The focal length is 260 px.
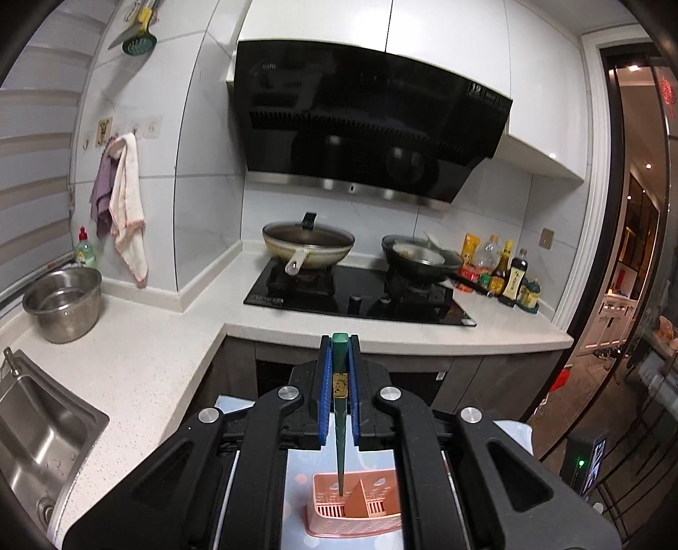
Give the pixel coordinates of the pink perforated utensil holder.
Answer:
(373, 504)

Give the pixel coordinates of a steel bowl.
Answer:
(64, 303)

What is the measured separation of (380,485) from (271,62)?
982 millimetres

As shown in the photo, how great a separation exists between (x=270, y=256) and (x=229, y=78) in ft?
2.499

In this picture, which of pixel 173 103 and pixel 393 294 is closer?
pixel 173 103

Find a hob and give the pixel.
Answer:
(360, 296)

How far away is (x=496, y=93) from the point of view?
568mm

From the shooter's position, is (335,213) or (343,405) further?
(335,213)

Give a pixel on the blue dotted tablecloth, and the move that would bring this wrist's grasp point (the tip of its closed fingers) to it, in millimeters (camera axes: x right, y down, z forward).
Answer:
(297, 487), offset (-67, 305, 179)

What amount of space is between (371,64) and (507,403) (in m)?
1.352

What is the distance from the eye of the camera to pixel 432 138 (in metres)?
0.726

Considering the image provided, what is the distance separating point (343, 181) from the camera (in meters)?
1.009

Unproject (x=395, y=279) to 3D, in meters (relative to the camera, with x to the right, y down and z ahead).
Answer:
(0.213, 0.017, 0.971)

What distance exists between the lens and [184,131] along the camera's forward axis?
0.476 meters

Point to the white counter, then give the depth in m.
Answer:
[148, 364], 0.410 m

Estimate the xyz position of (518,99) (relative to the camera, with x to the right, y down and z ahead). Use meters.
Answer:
(0.627, -0.615, 0.592)

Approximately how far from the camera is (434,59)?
0.555 meters

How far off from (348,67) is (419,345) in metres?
0.815

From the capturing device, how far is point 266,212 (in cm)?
110.7

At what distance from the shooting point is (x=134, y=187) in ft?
1.520

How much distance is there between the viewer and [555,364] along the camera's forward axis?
31.79 inches

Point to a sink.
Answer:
[30,432]
